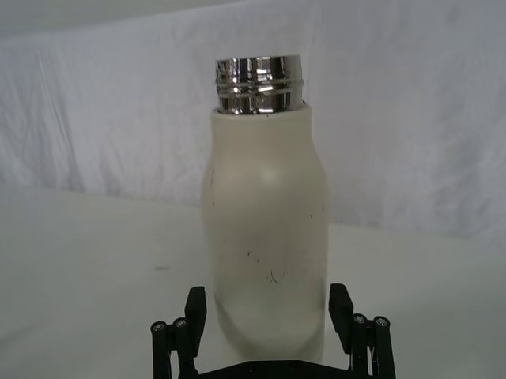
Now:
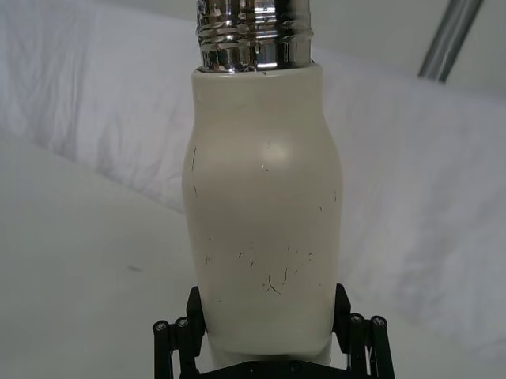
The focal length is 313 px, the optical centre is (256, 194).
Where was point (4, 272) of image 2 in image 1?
[40, 305]
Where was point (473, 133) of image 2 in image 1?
[467, 20]
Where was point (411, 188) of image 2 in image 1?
[417, 104]
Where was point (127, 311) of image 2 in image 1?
[165, 308]
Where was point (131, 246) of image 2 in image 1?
[155, 250]
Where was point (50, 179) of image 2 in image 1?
[64, 214]
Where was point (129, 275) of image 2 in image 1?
[159, 275]
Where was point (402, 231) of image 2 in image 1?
[422, 152]
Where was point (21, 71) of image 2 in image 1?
[9, 125]
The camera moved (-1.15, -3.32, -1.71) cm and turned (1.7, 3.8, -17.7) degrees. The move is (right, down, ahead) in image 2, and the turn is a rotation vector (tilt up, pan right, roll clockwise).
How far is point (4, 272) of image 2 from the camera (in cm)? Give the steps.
Match in image 1: (40, 305)
Lens distortion: small
With the camera's turn undone = (40, 305) rotated by (-1.7, -3.8, 17.7) degrees = (-21, 243)
Disparity in y = 243 - 272 = -29 px
Pixels from centre = 243 - 194 = 49 px
Depth = (focal length * move down - pixels from centre * move ahead) / disparity = (313 * (-3.32) - 49 * (-1.71)) / (-29) = (-1039.16 - (-83.79)) / (-29) = -955.37 / (-29) = 32.9 cm
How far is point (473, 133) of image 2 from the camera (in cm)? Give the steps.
Match in image 1: (467, 20)
Lens distortion: small
With the camera's turn undone = (467, 20) rotated by (-1.7, -3.8, 17.7) degrees = (474, 104)
Disparity in y = 104 - 133 = -29 px
Pixels from centre = 104 - 194 = -90 px
Depth = (focal length * move down - pixels from centre * move ahead) / disparity = (313 * (-3.32) - (-90) * (-1.71)) / (-29) = (-1039.16 - 153.9) / (-29) = -1193.06 / (-29) = 41.1 cm
